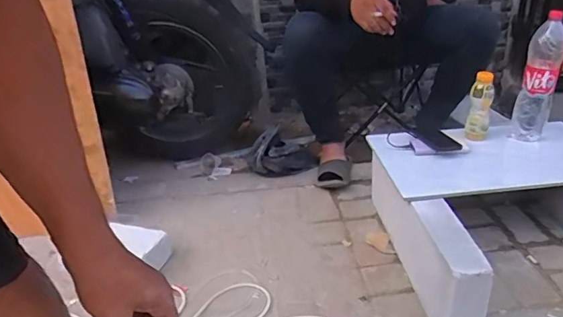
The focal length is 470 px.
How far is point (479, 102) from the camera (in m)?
1.216
